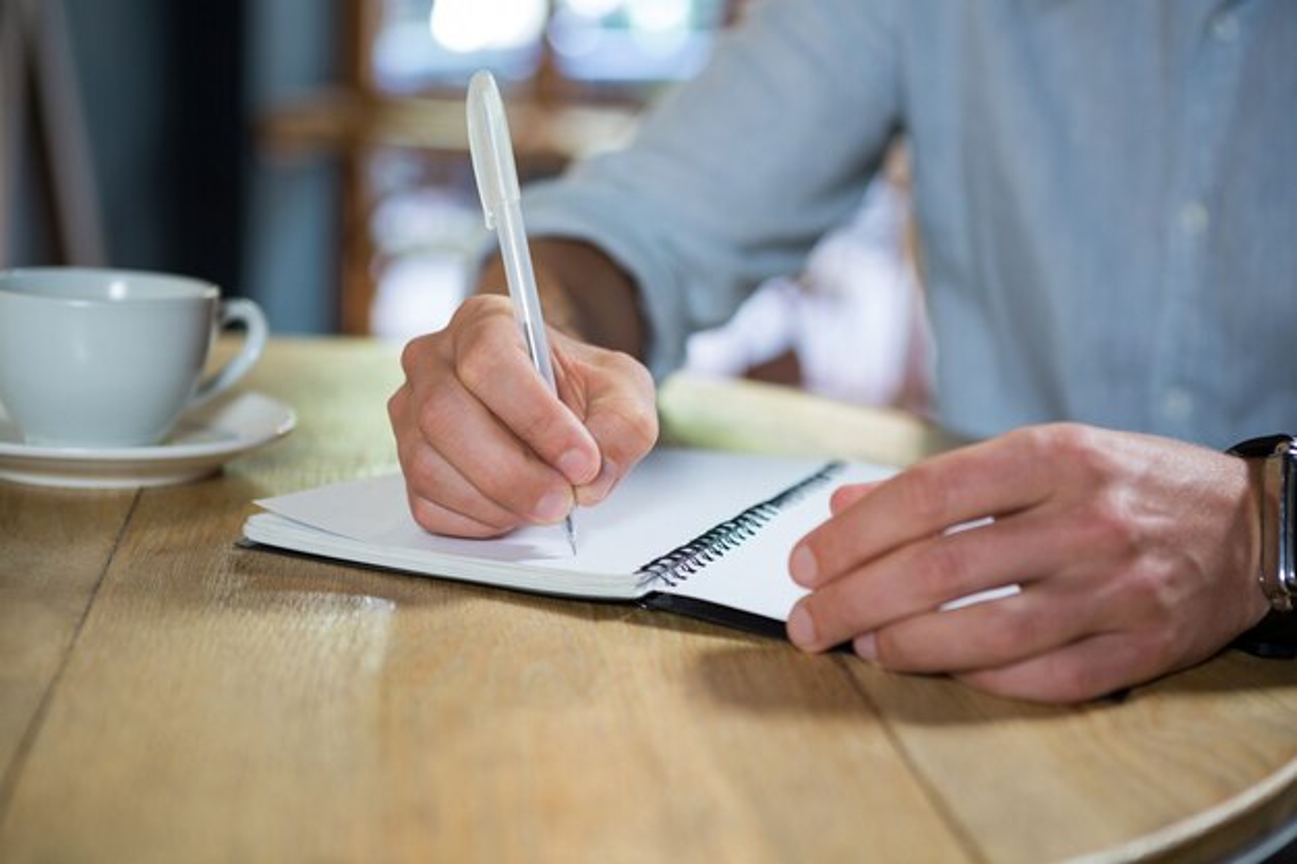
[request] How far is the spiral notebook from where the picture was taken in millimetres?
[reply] 654 mm
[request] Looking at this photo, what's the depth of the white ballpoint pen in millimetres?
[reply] 659 mm
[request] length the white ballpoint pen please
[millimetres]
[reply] 143 mm
